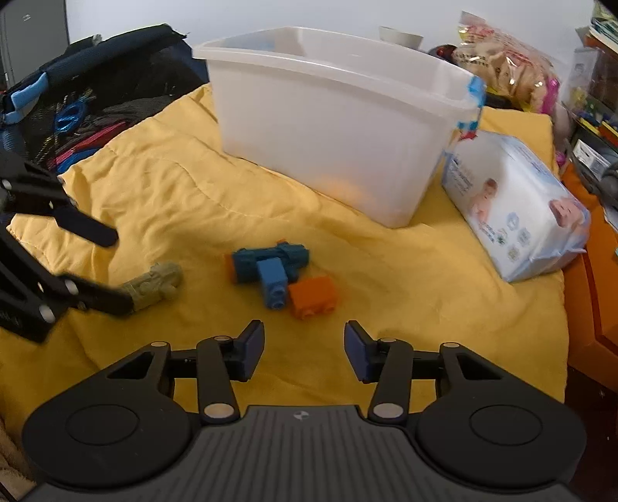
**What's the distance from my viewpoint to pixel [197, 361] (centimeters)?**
8.1cm.

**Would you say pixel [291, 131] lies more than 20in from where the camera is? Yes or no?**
No.

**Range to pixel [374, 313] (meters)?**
0.203m.

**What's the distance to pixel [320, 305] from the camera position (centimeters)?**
19.7cm.

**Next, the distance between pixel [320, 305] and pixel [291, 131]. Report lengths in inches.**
6.3in.

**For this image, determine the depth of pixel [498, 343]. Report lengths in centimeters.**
18.5cm.

